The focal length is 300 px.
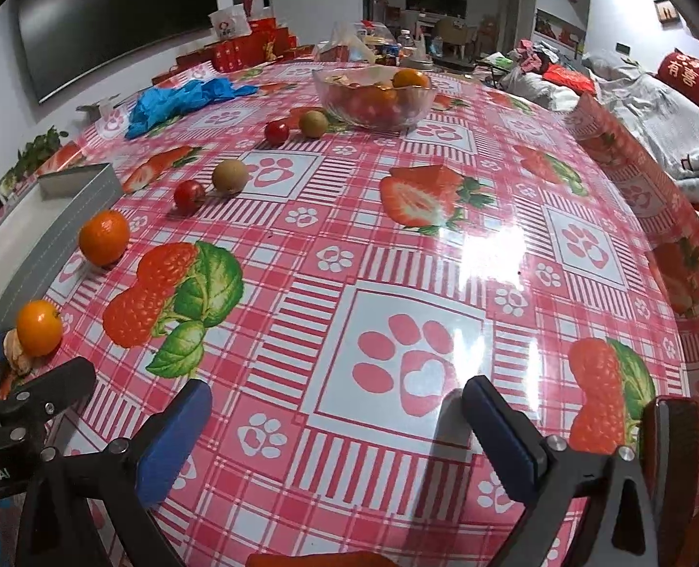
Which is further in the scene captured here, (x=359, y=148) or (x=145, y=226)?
(x=359, y=148)

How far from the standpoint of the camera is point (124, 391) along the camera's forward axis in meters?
0.104

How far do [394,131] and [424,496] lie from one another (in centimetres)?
28.4

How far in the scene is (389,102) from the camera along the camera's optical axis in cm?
22.2

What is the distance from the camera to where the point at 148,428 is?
0.215 feet

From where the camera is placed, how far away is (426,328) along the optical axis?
0.128m

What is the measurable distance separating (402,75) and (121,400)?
13.76 inches

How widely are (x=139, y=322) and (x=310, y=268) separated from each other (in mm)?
97

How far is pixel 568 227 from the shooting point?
0.594 ft

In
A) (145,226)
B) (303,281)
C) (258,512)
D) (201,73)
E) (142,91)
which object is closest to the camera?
(258,512)

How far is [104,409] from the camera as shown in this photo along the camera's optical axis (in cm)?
9.7

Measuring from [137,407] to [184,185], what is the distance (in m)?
0.143

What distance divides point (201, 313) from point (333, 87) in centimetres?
22.8

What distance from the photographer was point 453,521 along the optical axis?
0.253 feet

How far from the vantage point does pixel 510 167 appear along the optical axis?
0.228 meters

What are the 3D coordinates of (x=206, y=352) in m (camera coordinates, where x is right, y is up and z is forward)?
(-0.064, -0.030, 0.120)

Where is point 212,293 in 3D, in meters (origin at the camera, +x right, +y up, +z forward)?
(-0.069, -0.005, 0.139)

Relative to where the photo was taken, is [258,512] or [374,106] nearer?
[258,512]

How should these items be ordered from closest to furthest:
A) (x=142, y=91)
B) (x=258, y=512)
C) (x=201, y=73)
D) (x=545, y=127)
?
(x=258, y=512), (x=545, y=127), (x=201, y=73), (x=142, y=91)

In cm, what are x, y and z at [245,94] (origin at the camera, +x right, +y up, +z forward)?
(-15.1, 28.7, 36.3)

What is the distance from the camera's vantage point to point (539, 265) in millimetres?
155

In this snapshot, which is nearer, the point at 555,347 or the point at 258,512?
the point at 258,512

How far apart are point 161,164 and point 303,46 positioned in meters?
2.895
